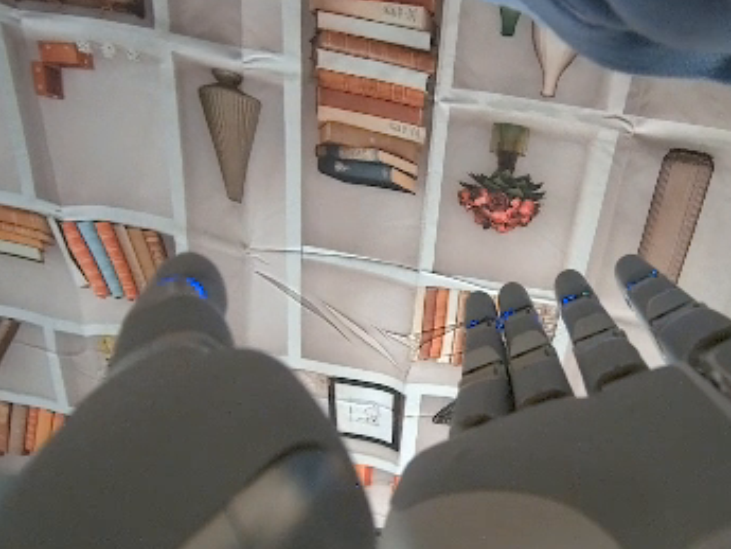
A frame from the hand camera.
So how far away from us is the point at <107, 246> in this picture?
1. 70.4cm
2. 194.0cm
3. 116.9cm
1. 70.4cm

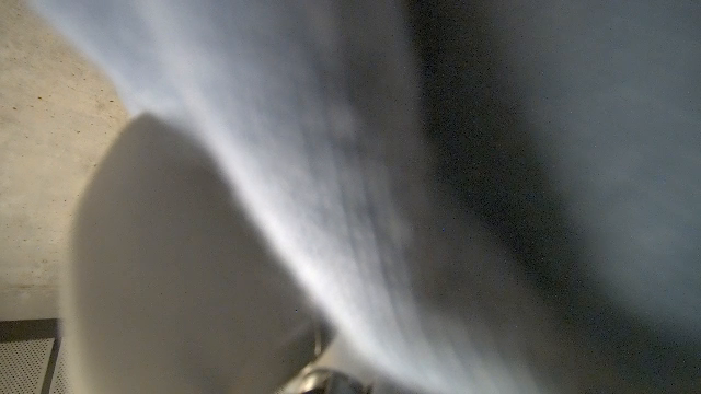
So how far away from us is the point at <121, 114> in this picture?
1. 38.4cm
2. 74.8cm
2. 74.8cm

